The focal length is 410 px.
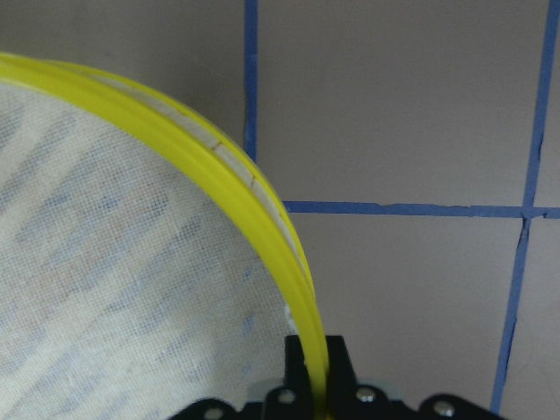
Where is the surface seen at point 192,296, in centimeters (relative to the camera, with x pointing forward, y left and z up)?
(16.0, 3.4, -3.3)

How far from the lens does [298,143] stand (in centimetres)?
33.3

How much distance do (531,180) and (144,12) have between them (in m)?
0.339

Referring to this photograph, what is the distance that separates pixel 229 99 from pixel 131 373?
21.9 centimetres

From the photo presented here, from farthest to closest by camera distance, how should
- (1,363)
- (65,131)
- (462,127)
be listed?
(462,127), (1,363), (65,131)

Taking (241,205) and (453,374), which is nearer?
(241,205)

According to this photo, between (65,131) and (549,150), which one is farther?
(549,150)

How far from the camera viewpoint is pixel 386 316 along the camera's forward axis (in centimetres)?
36.8

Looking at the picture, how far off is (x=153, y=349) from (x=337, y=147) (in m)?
0.222

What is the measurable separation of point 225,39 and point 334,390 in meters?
0.272

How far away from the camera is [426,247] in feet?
1.163

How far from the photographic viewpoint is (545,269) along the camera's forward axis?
364 mm

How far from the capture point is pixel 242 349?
0.545 feet

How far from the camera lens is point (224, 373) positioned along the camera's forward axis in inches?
6.69

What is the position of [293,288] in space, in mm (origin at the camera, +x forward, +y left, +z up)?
(121, -4, -23)

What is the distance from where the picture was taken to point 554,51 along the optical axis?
1.055 ft

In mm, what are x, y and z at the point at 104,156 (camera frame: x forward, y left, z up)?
(141, 60, 18)

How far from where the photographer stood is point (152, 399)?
172 mm

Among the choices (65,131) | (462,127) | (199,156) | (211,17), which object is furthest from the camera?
(462,127)

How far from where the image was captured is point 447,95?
32.7 centimetres

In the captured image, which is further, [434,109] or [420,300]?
[420,300]

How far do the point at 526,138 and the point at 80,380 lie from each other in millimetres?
354

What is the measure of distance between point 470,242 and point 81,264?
311 millimetres
